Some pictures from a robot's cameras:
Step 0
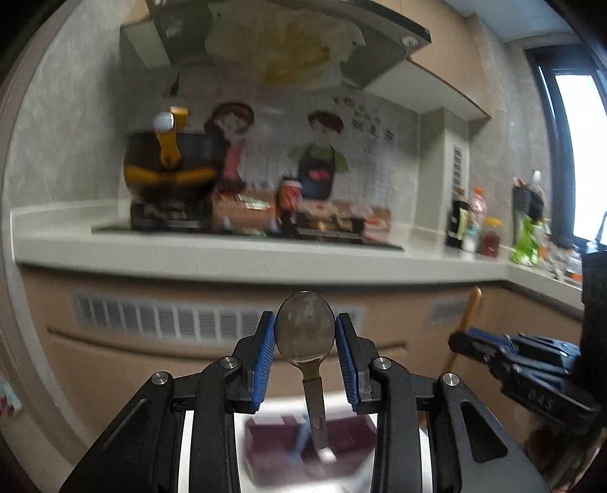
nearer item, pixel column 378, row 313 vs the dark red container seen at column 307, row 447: The dark red container seen at column 307, row 447.
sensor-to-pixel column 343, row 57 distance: 61.8 cm.
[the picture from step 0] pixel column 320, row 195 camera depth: 93.0 cm.
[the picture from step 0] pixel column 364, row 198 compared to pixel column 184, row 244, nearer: Pixel column 184, row 244.
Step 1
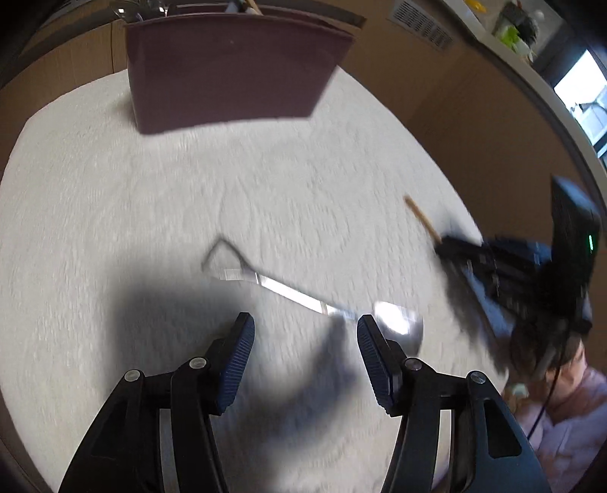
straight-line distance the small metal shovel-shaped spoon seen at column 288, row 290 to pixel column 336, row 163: 12.7 cm.
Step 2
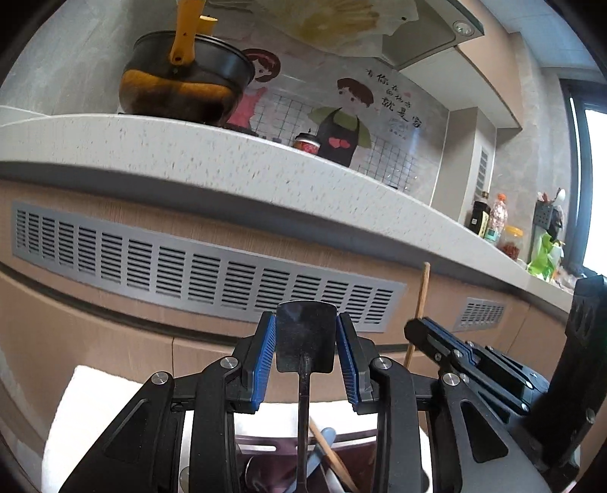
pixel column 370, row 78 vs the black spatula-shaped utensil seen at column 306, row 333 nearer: The black spatula-shaped utensil seen at column 306, row 333.
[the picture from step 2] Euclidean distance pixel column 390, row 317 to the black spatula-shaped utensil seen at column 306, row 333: 23.9 cm.
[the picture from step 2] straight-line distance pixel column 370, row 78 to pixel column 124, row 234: 97.5 cm.
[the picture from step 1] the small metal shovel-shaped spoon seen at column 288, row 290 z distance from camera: 13.9 cm.
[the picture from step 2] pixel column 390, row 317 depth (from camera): 31.1 cm.
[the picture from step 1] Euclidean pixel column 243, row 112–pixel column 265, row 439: 24.8 cm.
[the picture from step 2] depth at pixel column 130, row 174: 15.2 cm.
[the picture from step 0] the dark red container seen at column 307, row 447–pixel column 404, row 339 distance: 34.0 cm.
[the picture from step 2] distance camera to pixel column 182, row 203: 19.6 cm.
